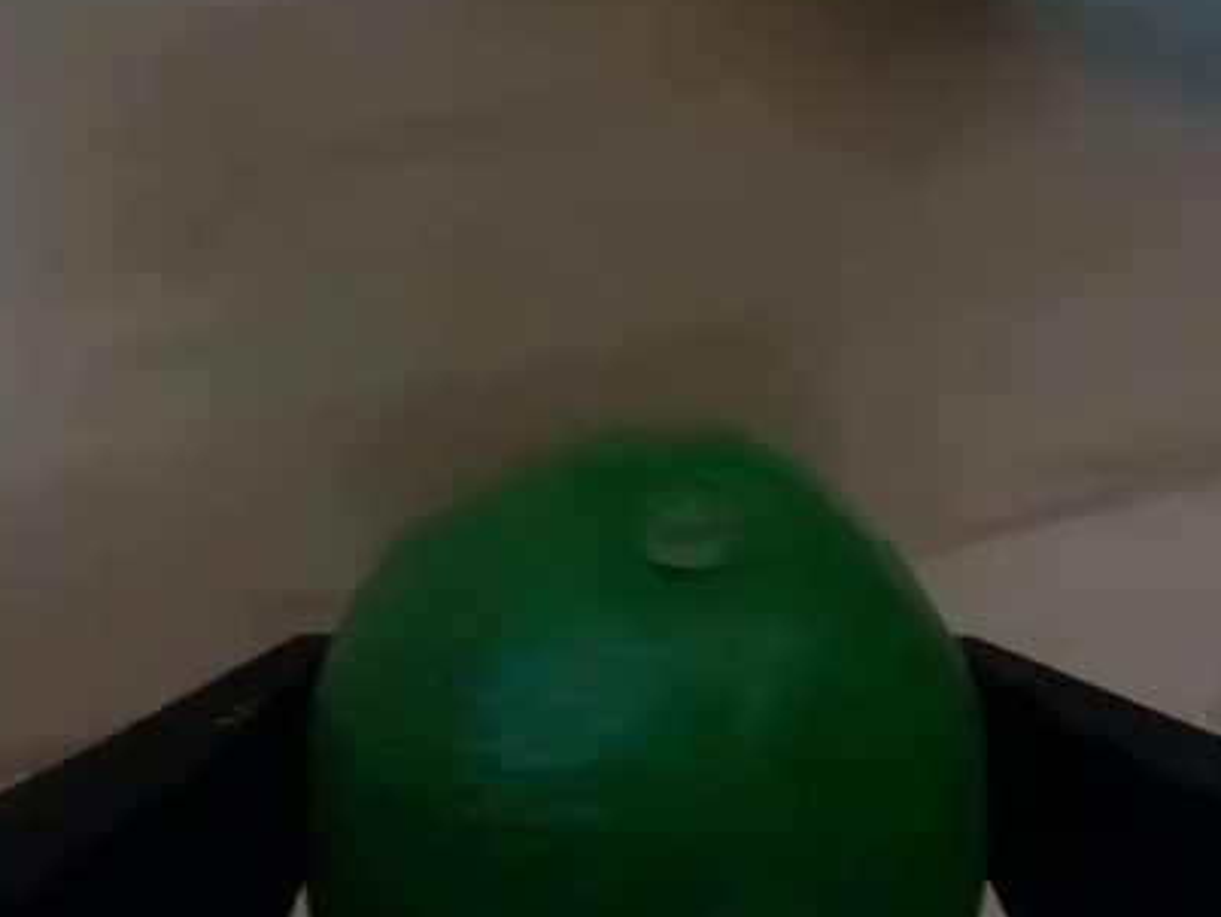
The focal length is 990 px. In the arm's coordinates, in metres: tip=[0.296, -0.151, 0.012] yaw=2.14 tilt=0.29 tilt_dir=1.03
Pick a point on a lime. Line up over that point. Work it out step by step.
Lime: at (648, 757)
Where the gripper would land: (647, 686)
Offset right in the image ≈ -0.007 m
Offset up in the image ≈ 0.020 m, ignoring height (the point only appears below the landing spot because of the viewpoint)
Image right, in the arm's axes = (cos(yaw), sin(yaw)) = (cos(2.14), sin(2.14)) = (-0.539, 0.842)
Image up, in the arm's axes = (-sin(yaw), cos(yaw)) = (-0.842, -0.539)
Move = offset right × image right + offset up × image up = -0.007 × (-0.539, 0.842) + 0.020 × (-0.842, -0.539) = (-0.013, -0.017) m
Goal = tip + move = (0.296, -0.151) + (-0.013, -0.017) = (0.283, -0.168) m
Distance to move = √((-0.013)² + (-0.017)²) = 0.021 m
Lined up before the move (within 0.02 m)? 0.021 ≥ 0.02, so no
